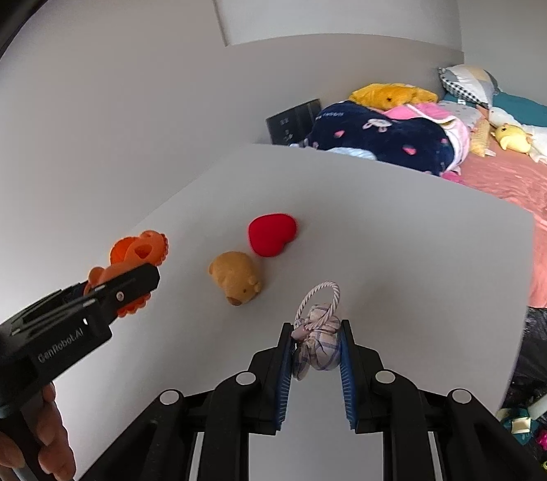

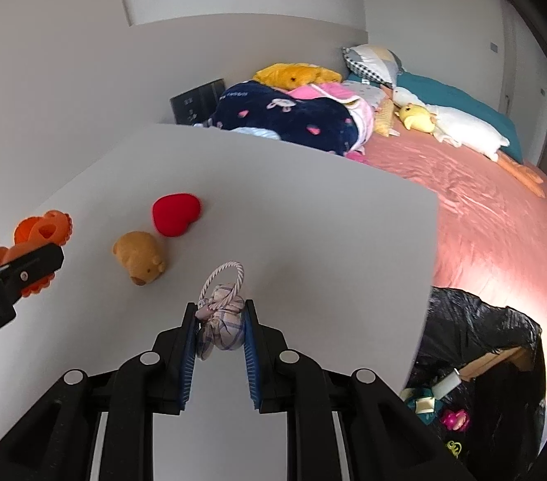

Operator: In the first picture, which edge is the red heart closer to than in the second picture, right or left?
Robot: Right.
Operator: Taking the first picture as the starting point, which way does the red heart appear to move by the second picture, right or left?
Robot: Left.
